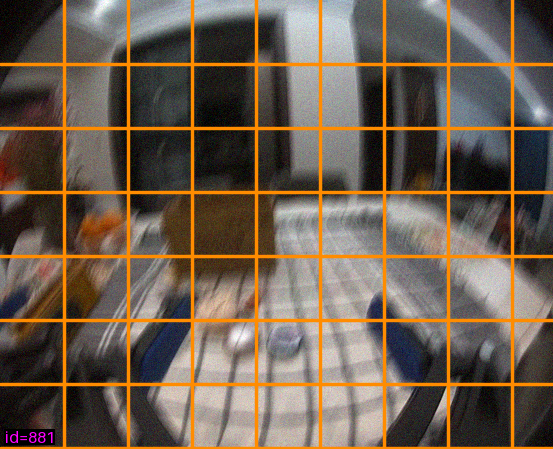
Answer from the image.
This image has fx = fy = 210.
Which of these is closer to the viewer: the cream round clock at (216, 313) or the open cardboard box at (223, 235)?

cream round clock

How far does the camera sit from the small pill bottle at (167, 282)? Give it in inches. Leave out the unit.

14.6

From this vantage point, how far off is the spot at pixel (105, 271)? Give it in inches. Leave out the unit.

17.9

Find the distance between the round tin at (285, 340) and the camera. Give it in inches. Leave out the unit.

10.7

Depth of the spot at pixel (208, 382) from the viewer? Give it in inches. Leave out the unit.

8.8

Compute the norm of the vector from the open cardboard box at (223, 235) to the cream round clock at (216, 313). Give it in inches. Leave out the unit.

6.1

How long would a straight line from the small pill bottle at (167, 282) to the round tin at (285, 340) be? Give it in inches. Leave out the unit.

10.1

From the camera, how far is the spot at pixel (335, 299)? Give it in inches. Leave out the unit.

14.4

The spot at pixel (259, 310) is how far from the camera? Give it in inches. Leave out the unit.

13.9

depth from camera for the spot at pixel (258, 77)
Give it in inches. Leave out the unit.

57.5

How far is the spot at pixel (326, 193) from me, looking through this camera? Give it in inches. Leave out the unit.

37.2

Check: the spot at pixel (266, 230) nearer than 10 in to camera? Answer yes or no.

No

